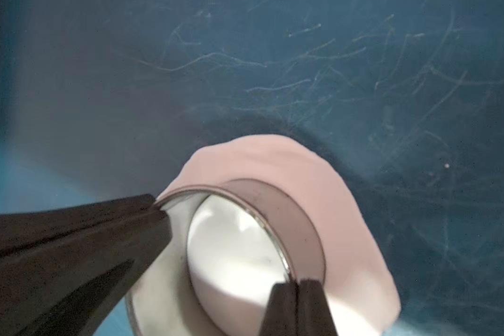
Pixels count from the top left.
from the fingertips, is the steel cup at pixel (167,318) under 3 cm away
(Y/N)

N.

